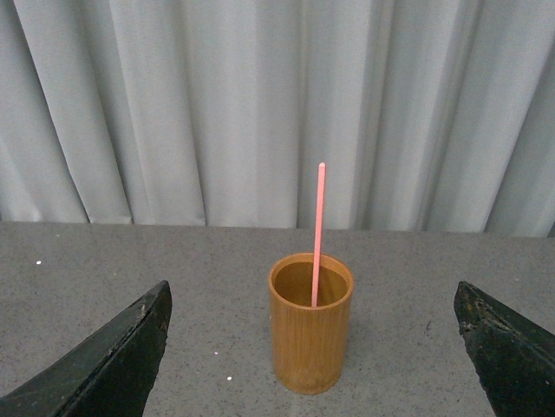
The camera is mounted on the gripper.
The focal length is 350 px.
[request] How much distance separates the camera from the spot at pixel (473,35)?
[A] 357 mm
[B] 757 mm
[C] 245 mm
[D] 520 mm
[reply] D
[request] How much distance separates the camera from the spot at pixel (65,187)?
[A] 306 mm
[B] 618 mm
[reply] B
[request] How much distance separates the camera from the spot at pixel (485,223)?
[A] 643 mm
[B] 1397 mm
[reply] A
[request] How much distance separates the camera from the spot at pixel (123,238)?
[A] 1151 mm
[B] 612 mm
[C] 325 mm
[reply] B
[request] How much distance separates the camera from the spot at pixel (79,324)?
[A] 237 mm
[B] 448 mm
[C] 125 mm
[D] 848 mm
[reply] B
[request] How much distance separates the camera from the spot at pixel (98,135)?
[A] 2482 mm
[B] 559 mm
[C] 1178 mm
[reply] B
